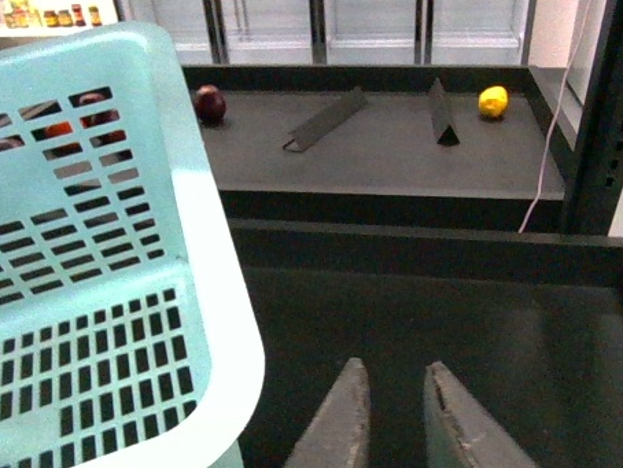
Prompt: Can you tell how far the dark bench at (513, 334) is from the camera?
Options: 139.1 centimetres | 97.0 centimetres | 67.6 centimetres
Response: 67.6 centimetres

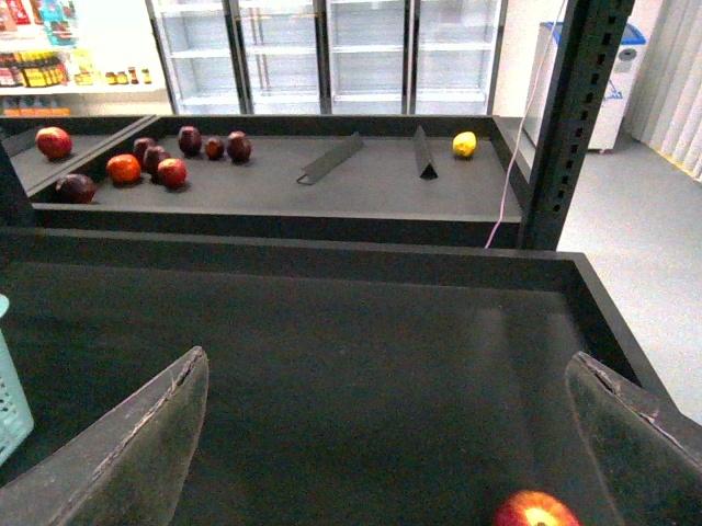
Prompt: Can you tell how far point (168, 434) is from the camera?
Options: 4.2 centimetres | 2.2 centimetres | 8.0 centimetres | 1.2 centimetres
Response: 8.0 centimetres

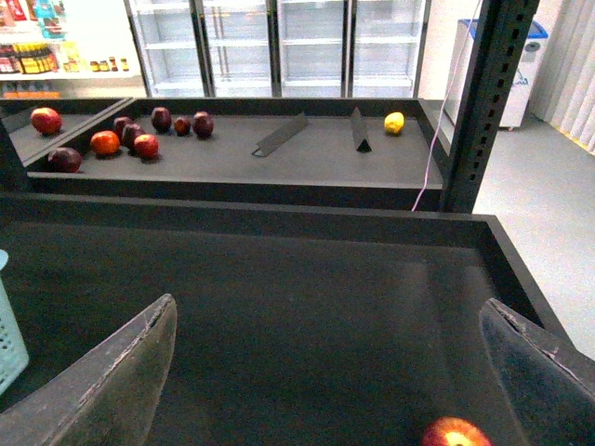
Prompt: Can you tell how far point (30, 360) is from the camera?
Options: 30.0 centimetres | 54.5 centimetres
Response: 54.5 centimetres

